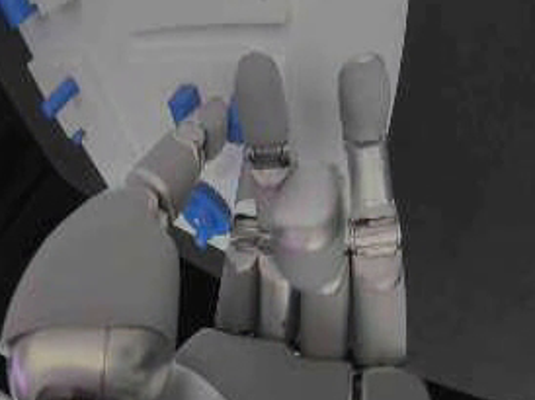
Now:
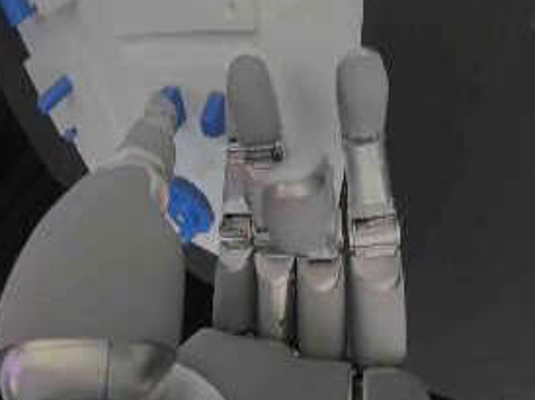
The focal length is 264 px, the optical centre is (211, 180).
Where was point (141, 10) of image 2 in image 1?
[153, 2]
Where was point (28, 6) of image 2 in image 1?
[28, 5]
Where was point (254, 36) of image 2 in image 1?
[285, 28]
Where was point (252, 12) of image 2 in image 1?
[284, 0]
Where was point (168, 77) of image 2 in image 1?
[185, 74]
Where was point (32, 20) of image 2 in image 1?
[33, 20]
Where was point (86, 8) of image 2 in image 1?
[92, 4]
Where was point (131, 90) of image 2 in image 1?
[143, 90]
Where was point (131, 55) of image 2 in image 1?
[143, 52]
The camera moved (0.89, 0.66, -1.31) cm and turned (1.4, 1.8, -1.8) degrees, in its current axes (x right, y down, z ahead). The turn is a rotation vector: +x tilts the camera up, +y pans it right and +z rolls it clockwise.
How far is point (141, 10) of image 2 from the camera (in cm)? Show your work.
In image 1: (153, 2)
Lens distortion: too large to triangulate
Depth ≈ 14.2 cm
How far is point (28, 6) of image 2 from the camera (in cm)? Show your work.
In image 1: (28, 5)
Lens distortion: too large to triangulate
Depth ≈ 19.1 cm
